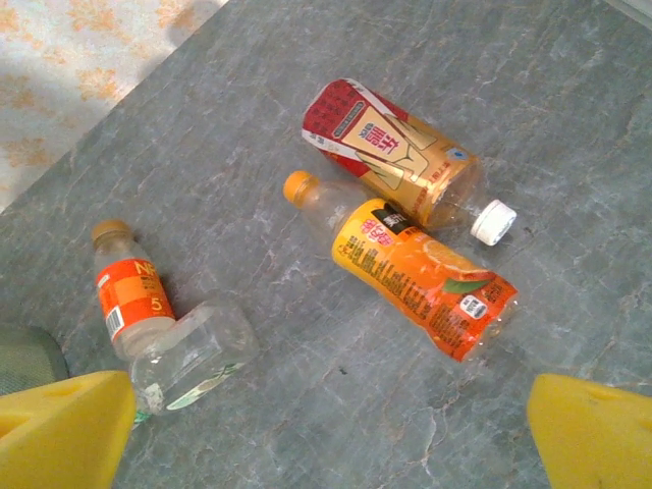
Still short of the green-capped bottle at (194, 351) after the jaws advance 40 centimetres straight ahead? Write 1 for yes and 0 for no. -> 0
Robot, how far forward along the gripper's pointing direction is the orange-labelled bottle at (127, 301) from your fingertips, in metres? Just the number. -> 0.235
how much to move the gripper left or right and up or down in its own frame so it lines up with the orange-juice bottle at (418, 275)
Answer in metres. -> 0.058 right and 0.065 down
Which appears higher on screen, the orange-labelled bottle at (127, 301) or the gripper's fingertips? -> the orange-labelled bottle at (127, 301)
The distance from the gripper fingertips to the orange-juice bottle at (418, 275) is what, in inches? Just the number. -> 7.2
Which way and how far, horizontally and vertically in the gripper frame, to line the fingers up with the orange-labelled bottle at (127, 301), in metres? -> 0.187 left and 0.137 down
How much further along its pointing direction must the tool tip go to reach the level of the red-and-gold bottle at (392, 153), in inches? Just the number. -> 8.8
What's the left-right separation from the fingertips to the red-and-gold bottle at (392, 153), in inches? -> 1.8 right
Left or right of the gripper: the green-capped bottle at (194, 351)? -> left
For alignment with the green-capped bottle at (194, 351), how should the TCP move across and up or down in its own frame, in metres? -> 0.110 left and 0.148 down
